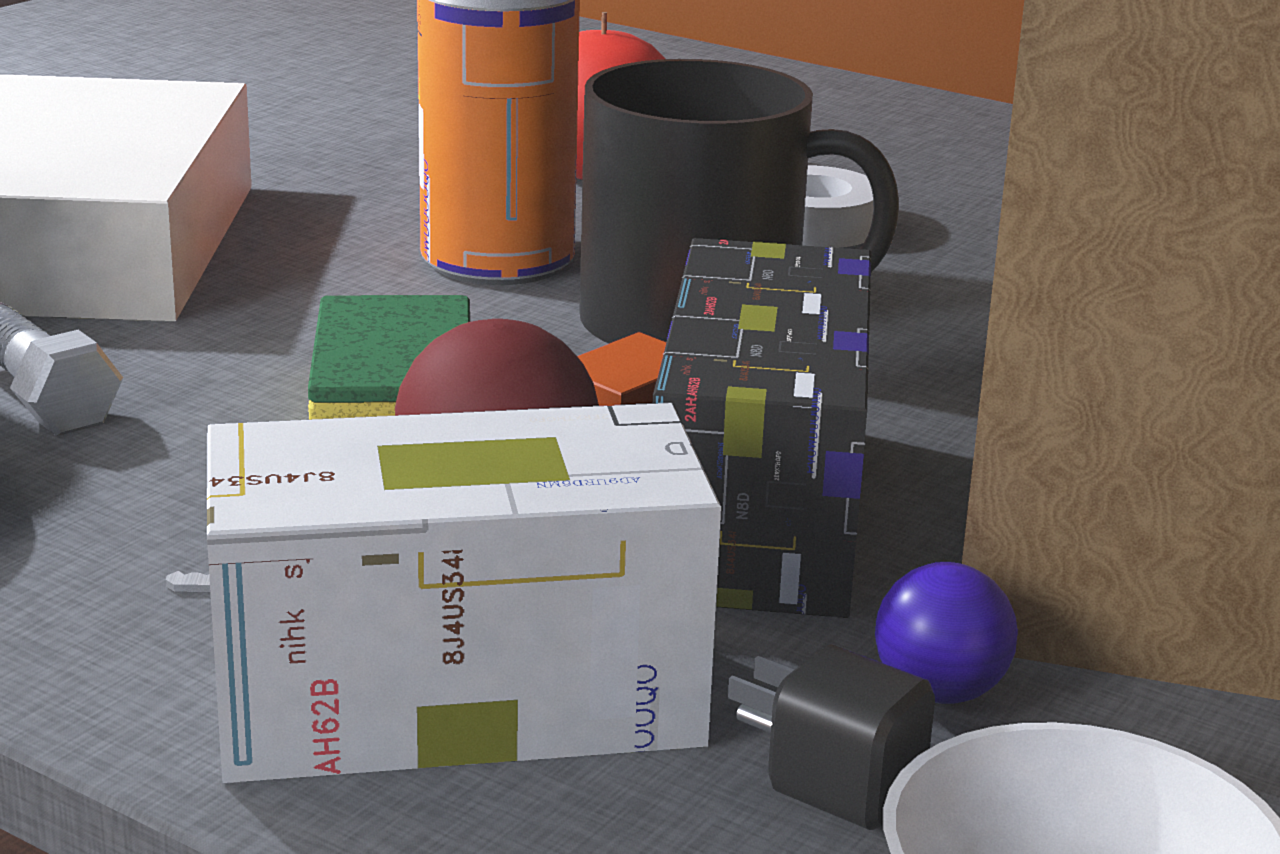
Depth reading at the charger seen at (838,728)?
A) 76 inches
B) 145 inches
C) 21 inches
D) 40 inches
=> C
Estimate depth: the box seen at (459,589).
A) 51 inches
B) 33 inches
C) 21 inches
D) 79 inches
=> C
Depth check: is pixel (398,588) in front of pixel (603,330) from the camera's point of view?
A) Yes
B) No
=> A
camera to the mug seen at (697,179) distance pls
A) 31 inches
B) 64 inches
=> A
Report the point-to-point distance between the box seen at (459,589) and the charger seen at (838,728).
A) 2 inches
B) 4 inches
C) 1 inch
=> B
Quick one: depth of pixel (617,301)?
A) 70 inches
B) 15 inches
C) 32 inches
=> C
